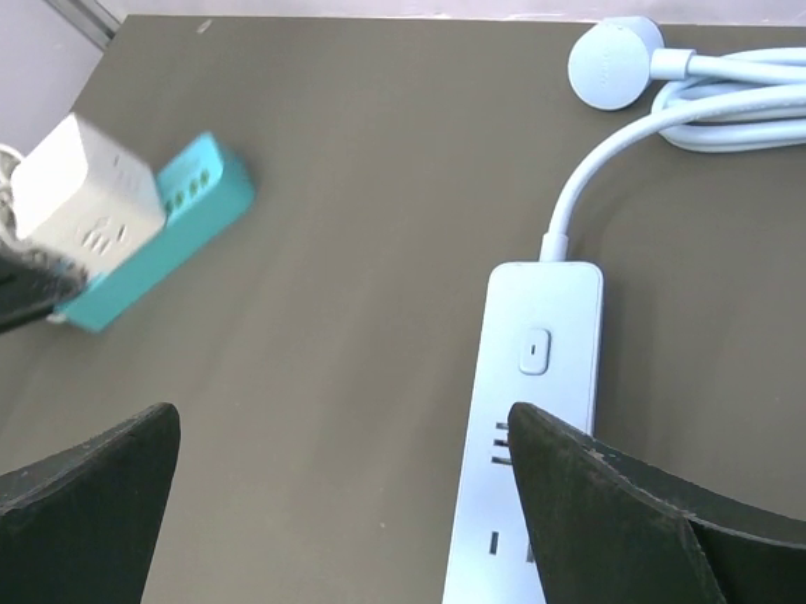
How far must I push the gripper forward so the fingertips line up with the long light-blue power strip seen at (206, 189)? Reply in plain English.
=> Ignoring sideways offset, the long light-blue power strip seen at (206, 189) is ahead of the fingertips along the tool axis by 205mm.
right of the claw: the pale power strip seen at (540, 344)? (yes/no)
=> Yes.
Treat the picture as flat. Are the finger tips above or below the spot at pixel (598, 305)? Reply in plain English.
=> The finger tips appear below the spot at pixel (598, 305) in the picture.
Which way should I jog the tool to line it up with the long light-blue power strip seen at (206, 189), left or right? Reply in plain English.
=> Relative to the gripper, the long light-blue power strip seen at (206, 189) is on the left.
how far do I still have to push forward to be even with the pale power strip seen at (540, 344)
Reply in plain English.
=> Along the tool axis, the pale power strip seen at (540, 344) sits beyond the tool tip by 51mm.
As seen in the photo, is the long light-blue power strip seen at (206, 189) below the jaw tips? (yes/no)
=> No.
